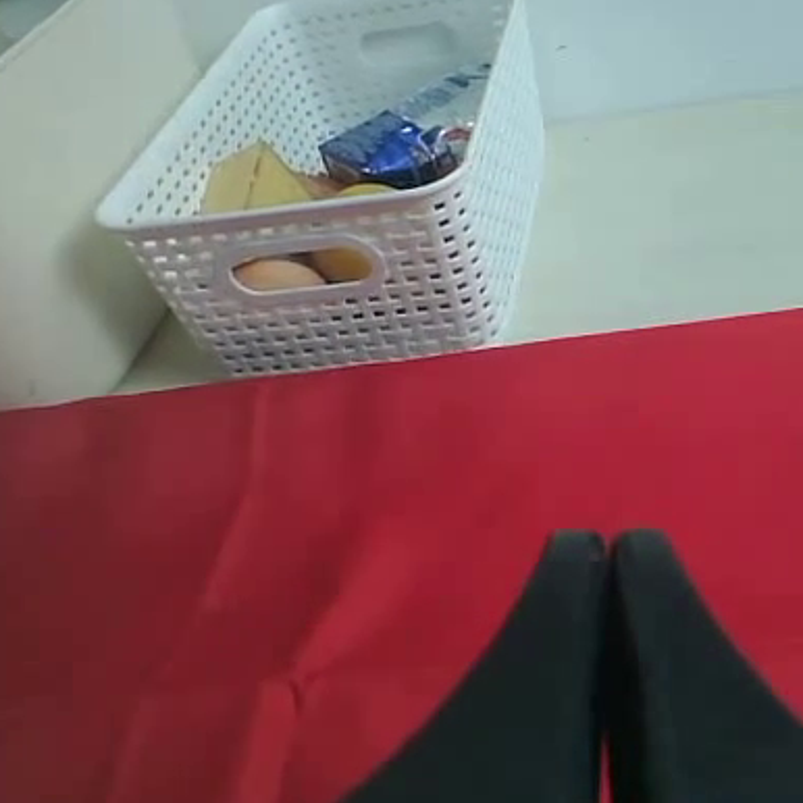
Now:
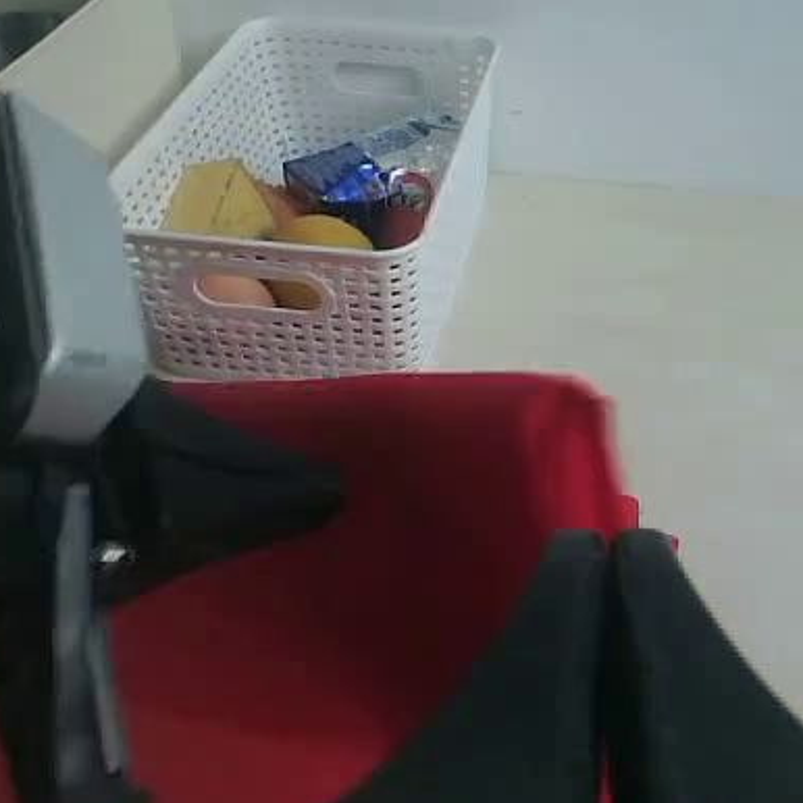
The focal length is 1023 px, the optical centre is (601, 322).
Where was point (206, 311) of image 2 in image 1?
[252, 304]
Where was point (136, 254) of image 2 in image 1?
[161, 253]
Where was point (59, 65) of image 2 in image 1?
[48, 67]
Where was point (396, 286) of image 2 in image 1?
[447, 229]
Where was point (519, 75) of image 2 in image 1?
[555, 4]
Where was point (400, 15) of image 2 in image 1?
out of view
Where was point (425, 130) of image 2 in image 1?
[464, 82]
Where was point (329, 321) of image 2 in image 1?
[384, 288]
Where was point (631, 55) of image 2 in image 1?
out of view
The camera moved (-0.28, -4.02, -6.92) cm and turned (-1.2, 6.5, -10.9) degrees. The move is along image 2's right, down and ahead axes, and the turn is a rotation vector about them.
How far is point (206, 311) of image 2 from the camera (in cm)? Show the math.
Match in image 1: (252, 304)
Lens distortion: small
Without the rotation = (252, 304) rotated by (1.2, -6.5, 10.9) degrees = (129, 201)
Parallax in y = 201 - 311 = -110 px
Pixels from centre = 201 - 322 = -121 px
Depth = (focal length × move down - pixels from centre × move ahead) / parallax = (1023 × (-4.02) - (-121) × (-6.92)) / (-110) = (-4112.46 - 837.32) / (-110) = -4949.78 / (-110) = 45.0 cm
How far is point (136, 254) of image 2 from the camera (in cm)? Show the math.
Match in image 1: (161, 253)
Lens distortion: small
Without the rotation = (161, 253) rotated by (1.2, -6.5, 10.9) degrees = (40, 129)
Parallax in y = 129 - 254 = -125 px
Pixels from centre = 129 - 322 = -193 px
Depth = (focal length × move down - pixels from centre × move ahead) / parallax = (1023 × (-4.02) - (-193) × (-6.92)) / (-125) = (-4112.46 - 1335.56) / (-125) = -5448.02 / (-125) = 43.6 cm
